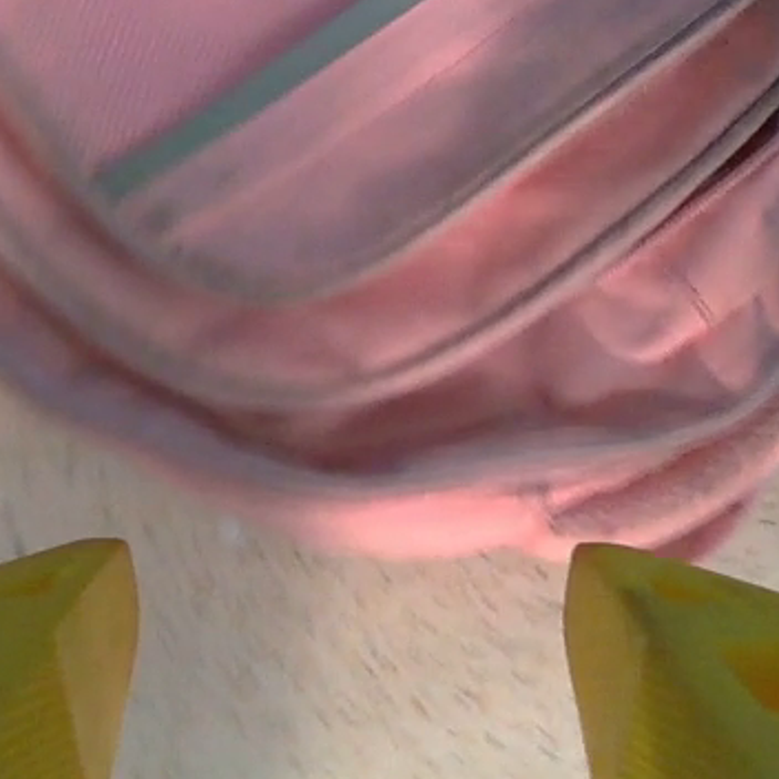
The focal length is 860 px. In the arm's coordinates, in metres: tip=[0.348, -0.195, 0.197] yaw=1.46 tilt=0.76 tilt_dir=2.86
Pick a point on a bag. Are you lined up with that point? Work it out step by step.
Bag: pixel (372, 125)
Where the gripper would land if lowered straight down: (256, 543)
Gap right in the picture ≈ 0.019 m
Gap up in the picture ≈ 0.101 m
Picture right, in the arm's axes = (cos(yaw), sin(yaw)) = (cos(1.46), sin(1.46)) = (0.111, 0.994)
Picture up, in the arm's axes = (-sin(yaw), cos(yaw)) = (-0.994, 0.111)
Move = gap right × picture right + gap up × picture up = 0.019 × (0.111, 0.994) + 0.101 × (-0.994, 0.111) = (-0.098, 0.030) m
New position = tip + move = (0.348, -0.195) + (-0.098, 0.030) = (0.250, -0.165) m
Length of the move = √((-0.098)² + 0.030²) = 0.102 m
Lined up (within 0.02 m)? 0.102 ≥ 0.02, so no
